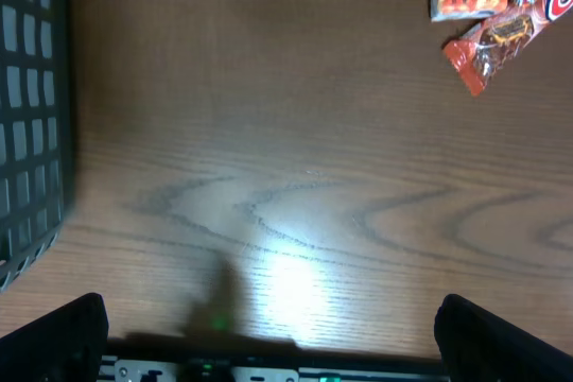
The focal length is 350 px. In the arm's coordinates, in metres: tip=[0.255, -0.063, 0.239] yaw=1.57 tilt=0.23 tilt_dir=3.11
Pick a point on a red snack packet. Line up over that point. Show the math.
Red snack packet: at (492, 42)
Where the gripper would land: (267, 168)
Error right in the image ≈ 0.193 m
Error up in the image ≈ 0.114 m
Image right, in the arm's axes = (cos(yaw), sin(yaw)) = (cos(1.57), sin(1.57)) = (0.001, 1.000)
Image up, in the arm's axes = (-sin(yaw), cos(yaw)) = (-1.000, 0.001)
Move = error right * image right + error up * image up = 0.193 * (0.001, 1.000) + 0.114 * (-1.000, 0.001) = (-0.114, 0.193) m
Target = tip + move = (0.255, -0.063) + (-0.114, 0.193) = (0.141, 0.130) m
Distance to move = sqrt((-0.114)^2 + 0.193^2) = 0.224 m
Lined up already (within 0.02 m)? 0.224 >= 0.02, so no
